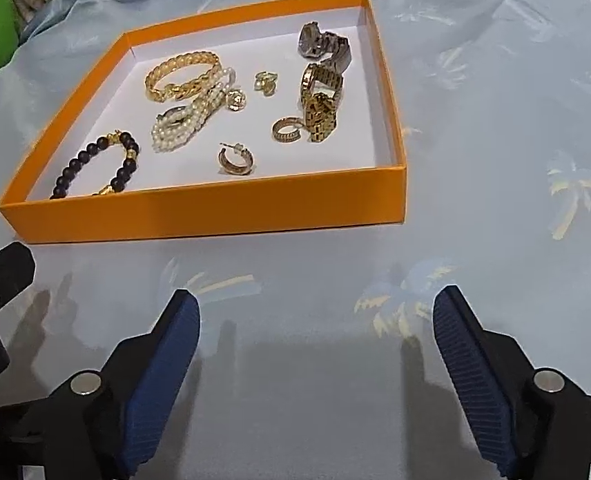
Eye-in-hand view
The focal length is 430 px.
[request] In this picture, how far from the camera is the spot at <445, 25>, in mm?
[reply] It's 269mm away.
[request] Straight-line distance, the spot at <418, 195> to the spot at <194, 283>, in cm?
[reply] They're about 10.5cm apart.
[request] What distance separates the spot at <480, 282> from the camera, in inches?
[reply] It's about 5.9in away.
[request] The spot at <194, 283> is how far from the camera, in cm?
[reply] That's 17.6cm.
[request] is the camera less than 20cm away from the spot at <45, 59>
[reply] no
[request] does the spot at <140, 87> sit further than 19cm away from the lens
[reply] yes
